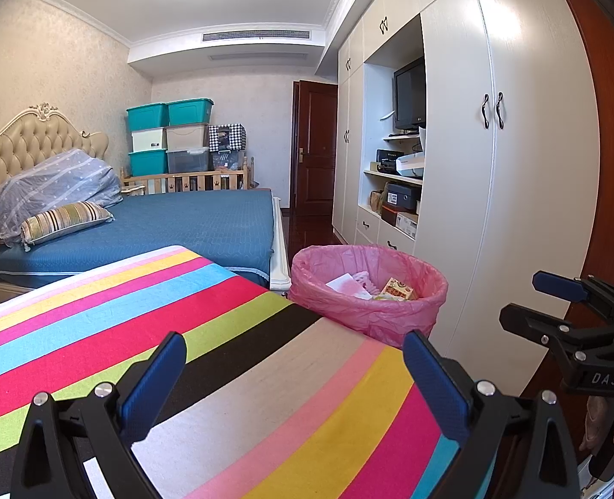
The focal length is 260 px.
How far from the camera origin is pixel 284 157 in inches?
152.50

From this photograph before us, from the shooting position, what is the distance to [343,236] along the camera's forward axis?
8.656ft

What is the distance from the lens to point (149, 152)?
2816mm

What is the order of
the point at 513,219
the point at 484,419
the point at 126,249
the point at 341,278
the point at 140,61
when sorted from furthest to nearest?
the point at 140,61
the point at 126,249
the point at 513,219
the point at 341,278
the point at 484,419

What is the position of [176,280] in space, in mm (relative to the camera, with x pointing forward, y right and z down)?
(359, -195, 46)

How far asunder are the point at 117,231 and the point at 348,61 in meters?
2.519

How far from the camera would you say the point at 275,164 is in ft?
12.772

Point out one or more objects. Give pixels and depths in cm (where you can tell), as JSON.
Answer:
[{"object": "pink bag", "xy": [370, 321], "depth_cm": 28.2}, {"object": "shelf niche", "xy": [398, 171]}, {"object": "yellow-red packet", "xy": [398, 289], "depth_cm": 41.4}, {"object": "brown door", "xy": [312, 150], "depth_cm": 369.1}, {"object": "blue cover", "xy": [193, 222], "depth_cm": 115.0}, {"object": "striped tablecloth", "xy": [253, 385], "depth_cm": 20.0}]

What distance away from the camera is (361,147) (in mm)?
2031

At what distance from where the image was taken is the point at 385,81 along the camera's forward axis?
182.0 centimetres

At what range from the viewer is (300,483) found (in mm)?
118

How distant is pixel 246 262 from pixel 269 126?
11.185ft

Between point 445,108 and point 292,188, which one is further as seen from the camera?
point 292,188

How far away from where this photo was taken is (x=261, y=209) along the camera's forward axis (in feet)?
4.813

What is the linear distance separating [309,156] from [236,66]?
1.894 m

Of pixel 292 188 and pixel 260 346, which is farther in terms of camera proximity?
pixel 292 188

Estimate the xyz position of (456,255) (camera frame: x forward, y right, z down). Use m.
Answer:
(0.922, 0.588, 0.018)

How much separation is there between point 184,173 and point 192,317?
318.4 centimetres
